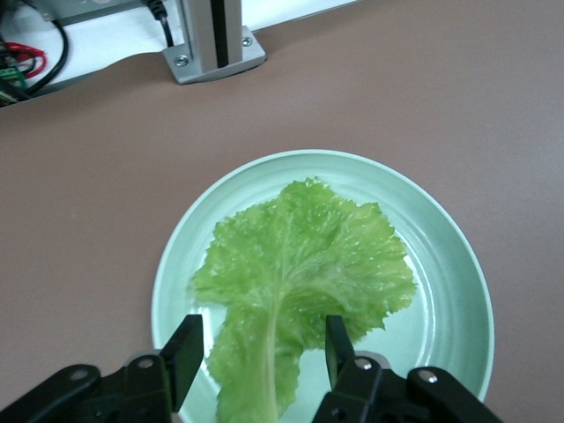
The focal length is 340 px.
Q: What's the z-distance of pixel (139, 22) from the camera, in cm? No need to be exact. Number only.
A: 32
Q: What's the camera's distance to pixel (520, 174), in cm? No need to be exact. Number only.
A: 27
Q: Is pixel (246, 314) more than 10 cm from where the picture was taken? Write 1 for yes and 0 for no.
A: 1
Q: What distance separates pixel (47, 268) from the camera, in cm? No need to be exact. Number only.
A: 22
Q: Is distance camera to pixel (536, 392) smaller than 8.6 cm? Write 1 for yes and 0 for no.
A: 0
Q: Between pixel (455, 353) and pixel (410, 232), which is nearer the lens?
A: pixel (455, 353)
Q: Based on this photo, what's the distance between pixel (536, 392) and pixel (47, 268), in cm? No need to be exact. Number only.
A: 32
